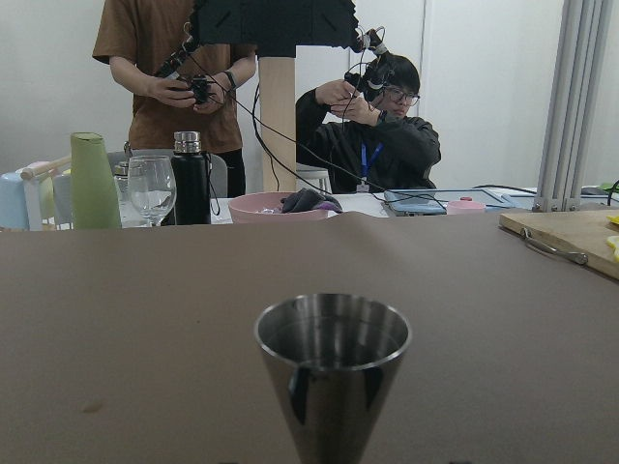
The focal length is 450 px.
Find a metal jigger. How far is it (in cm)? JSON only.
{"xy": [334, 348], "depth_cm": 15.8}
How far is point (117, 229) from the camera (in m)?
0.66
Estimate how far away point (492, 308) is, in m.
0.41
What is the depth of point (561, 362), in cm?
32.7
